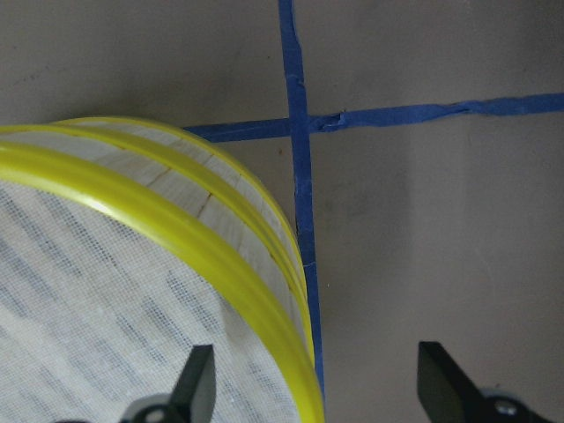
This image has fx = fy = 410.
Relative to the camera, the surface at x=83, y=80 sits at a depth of 22 cm.
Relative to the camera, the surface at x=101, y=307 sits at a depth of 16 cm.
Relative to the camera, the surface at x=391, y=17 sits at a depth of 21 cm.
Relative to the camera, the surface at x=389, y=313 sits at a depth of 26 cm.
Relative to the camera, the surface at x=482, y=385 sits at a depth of 28 cm.
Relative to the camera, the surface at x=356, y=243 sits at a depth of 25 cm.
